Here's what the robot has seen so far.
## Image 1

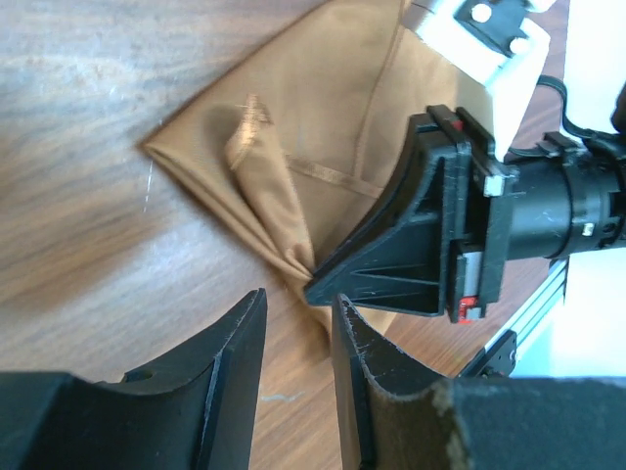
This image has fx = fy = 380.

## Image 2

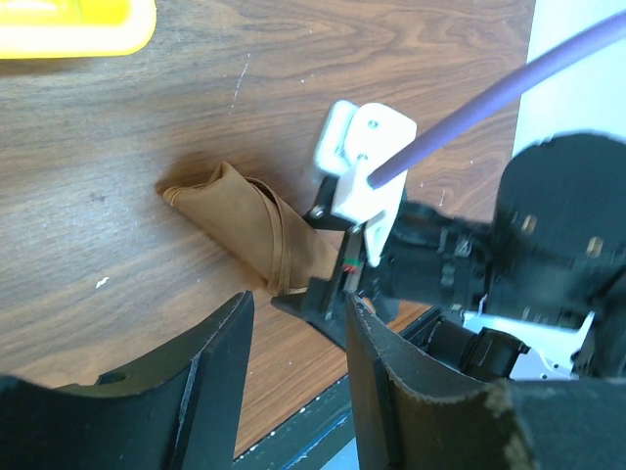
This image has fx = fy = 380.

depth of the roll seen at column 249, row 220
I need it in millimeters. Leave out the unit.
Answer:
267
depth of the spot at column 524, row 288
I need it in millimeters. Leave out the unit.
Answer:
174
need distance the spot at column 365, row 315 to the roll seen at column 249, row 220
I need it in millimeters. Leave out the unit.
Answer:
168
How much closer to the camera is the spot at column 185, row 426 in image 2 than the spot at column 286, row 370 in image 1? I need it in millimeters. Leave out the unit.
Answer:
202
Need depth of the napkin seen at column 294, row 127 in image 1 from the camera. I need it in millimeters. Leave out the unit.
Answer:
233
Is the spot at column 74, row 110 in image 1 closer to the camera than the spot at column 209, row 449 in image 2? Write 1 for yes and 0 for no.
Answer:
0
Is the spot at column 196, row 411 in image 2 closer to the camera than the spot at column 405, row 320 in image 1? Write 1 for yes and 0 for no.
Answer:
1
